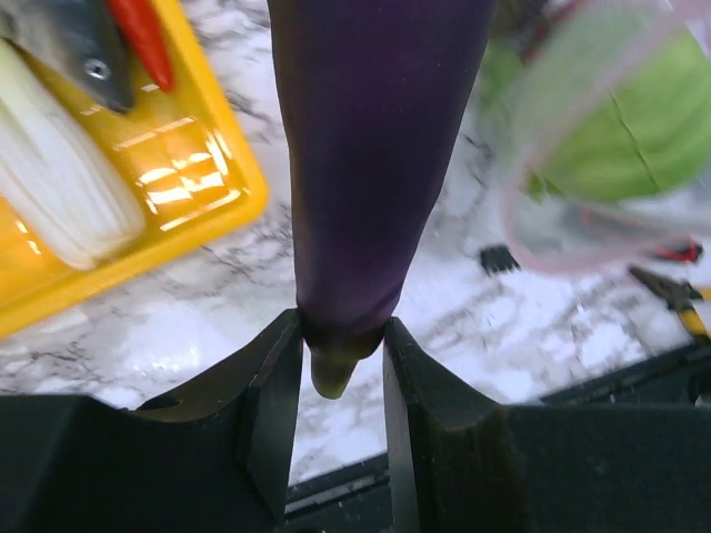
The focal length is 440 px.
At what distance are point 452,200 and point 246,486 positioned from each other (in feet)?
1.022

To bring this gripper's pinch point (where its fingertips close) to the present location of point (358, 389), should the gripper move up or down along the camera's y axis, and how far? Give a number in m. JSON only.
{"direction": "down", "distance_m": 0.078}

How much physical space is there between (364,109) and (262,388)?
0.193 ft

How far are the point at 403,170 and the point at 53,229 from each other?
0.235 meters

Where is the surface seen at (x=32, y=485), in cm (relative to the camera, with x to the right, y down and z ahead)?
(-2.4, 1.5, 3.1)

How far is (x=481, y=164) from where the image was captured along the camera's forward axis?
0.358 metres

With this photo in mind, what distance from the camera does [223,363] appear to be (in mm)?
97

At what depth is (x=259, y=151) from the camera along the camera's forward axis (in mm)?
311

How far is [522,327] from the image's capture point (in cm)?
39.1

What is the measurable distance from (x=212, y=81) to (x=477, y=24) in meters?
0.200

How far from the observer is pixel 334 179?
0.101 m

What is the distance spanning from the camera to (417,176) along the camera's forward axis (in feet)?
0.330

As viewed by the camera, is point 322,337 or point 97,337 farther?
point 97,337

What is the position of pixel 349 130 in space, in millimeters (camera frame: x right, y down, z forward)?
(-2, -30, 92)

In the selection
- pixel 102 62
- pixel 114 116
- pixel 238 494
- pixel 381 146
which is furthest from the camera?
pixel 114 116

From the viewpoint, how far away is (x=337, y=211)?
0.352 ft

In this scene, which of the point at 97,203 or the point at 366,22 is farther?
the point at 97,203

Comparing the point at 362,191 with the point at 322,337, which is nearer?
the point at 362,191

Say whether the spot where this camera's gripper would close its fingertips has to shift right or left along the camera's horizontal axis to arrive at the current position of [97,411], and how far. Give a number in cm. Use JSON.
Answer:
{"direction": "left", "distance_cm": 1.7}

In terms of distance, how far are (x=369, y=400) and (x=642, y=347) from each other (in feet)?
0.943

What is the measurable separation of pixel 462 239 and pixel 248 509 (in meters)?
0.312

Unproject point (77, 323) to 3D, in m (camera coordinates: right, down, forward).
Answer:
(-0.193, 0.036, 0.295)

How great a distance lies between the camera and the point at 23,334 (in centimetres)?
28.8

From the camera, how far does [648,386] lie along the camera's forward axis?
0.444 metres

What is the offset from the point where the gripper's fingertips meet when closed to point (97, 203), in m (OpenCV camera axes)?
(-0.142, -0.057, 0.096)

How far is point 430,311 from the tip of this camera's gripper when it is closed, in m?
0.226

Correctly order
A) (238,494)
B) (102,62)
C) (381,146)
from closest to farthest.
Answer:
(238,494), (381,146), (102,62)
